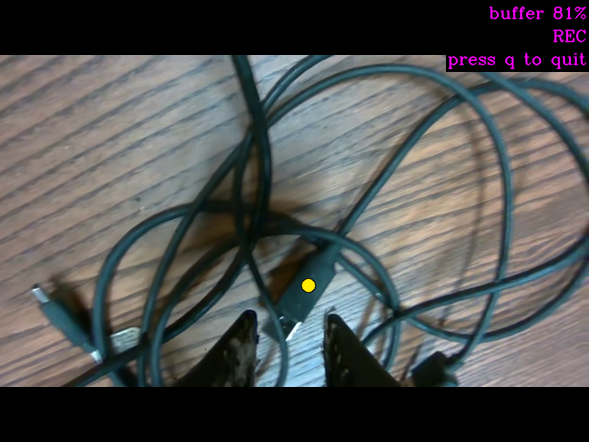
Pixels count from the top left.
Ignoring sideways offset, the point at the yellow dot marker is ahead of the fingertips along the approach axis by 3cm.
